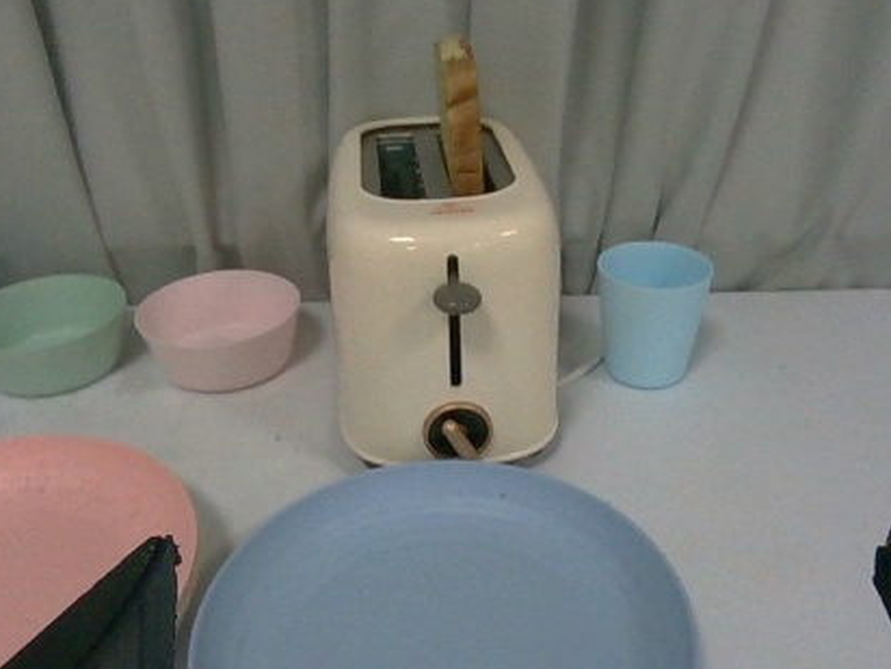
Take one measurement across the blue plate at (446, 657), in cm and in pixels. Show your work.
True size ~ 22.2 cm
Edges: (191, 659), (697, 659)
Size in the image = 697 - 191 = 506 px
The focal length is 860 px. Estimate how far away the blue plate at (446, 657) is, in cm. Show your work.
Depth = focal length * true size / size in the image = 860 * 22.2 / 506 = 37.7 cm
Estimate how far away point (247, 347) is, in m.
0.593
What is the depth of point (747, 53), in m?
0.586
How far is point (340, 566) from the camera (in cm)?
44.9
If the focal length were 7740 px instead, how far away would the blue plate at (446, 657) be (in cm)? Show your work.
Depth = focal length * true size / size in the image = 7740 * 22.2 / 506 = 339.6 cm
